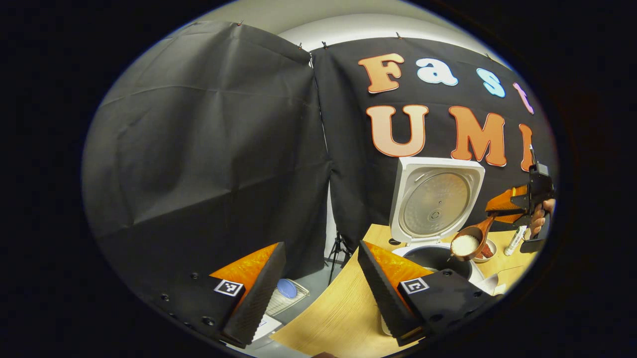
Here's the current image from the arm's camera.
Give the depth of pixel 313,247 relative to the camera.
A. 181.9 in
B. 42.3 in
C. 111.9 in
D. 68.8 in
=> B.
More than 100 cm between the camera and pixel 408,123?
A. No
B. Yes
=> A.
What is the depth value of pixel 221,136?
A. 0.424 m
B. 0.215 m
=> A.
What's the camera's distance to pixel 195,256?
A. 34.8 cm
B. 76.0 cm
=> A.
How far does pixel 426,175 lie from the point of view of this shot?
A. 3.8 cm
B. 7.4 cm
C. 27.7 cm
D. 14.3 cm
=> C.
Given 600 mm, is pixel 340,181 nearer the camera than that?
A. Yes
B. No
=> B.
